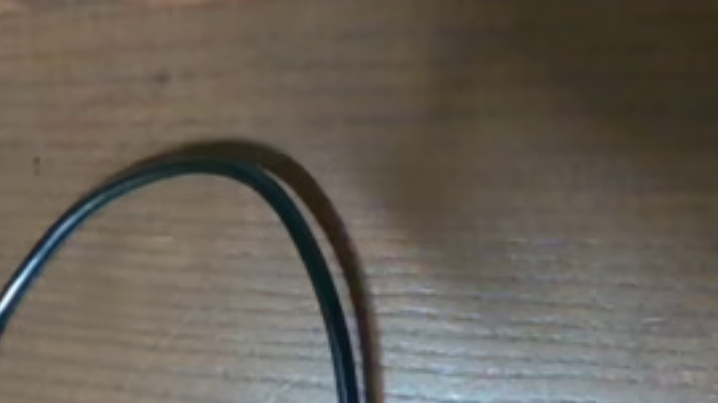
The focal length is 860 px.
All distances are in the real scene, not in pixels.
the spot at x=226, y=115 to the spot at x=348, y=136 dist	2.8cm
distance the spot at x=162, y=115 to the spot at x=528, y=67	7.9cm
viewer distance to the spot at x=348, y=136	17.9cm
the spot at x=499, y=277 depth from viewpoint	16.9cm
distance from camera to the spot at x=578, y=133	16.5cm
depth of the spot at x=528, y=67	16.8cm
